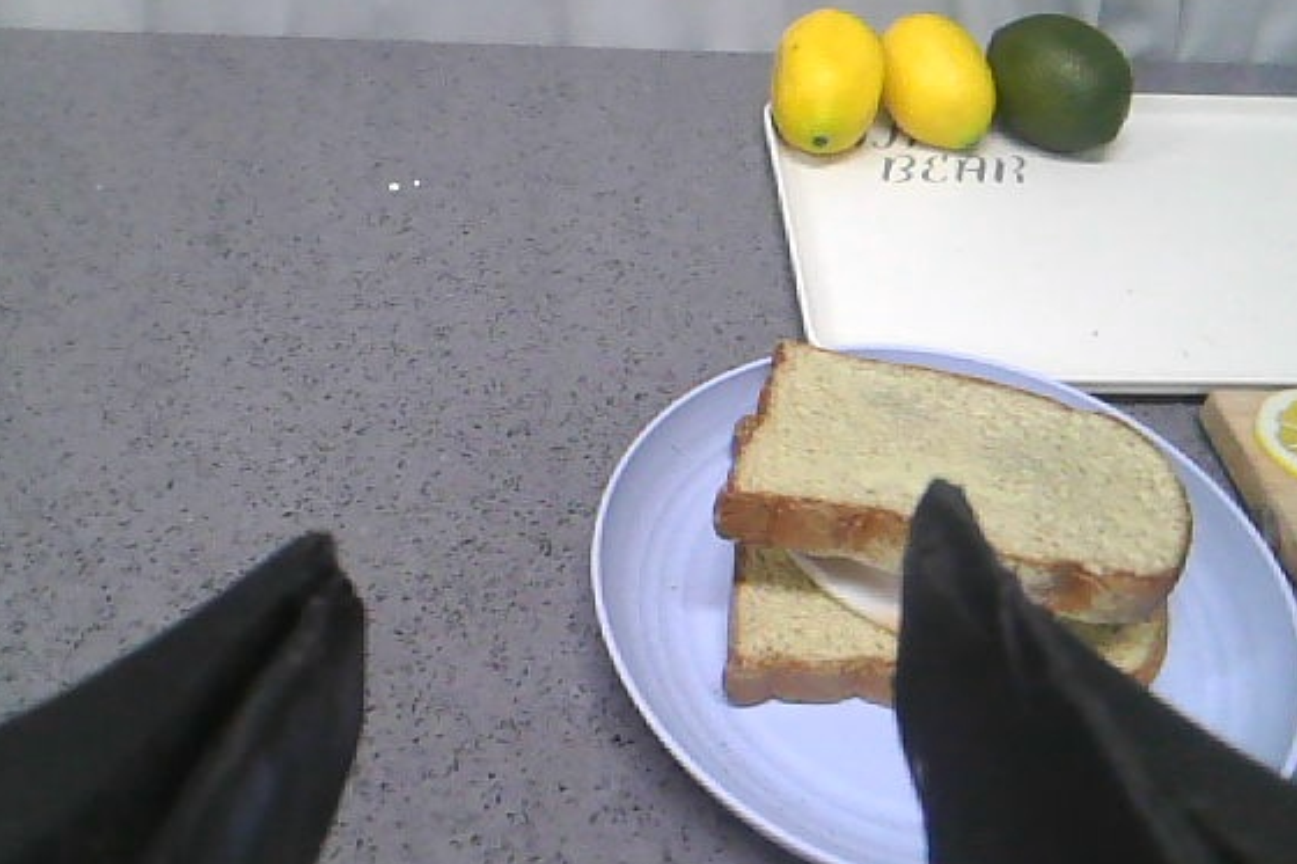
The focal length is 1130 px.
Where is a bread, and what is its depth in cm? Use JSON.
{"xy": [1073, 489], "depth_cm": 36.4}
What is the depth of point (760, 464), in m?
0.35
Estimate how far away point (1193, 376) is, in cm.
47.7
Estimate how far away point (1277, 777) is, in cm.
7.5
